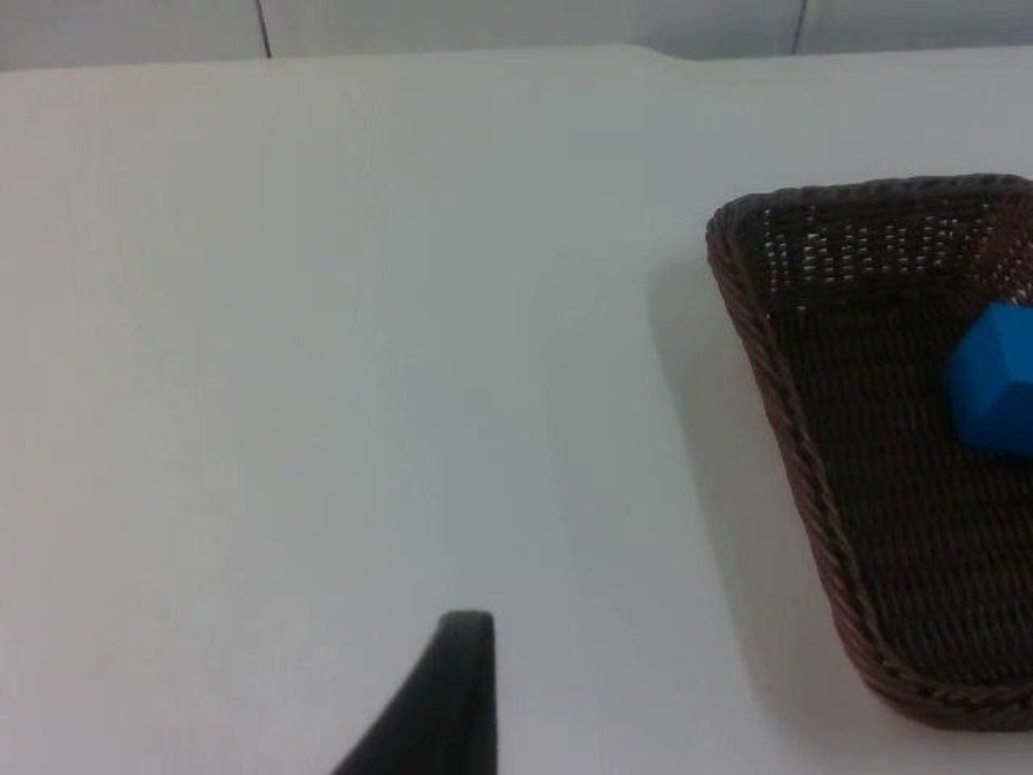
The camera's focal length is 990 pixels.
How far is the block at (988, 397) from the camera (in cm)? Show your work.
Real span: about 6.8 cm
Edges: (988, 307), (988, 451)
Span in pixels = 451 - 307 = 144 px
Depth = focal length * real span / span in pixels = 990 * 6.8 / 144 = 46.8 cm
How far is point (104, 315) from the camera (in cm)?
55.1
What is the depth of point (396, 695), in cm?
40.4
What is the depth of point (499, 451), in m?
0.495
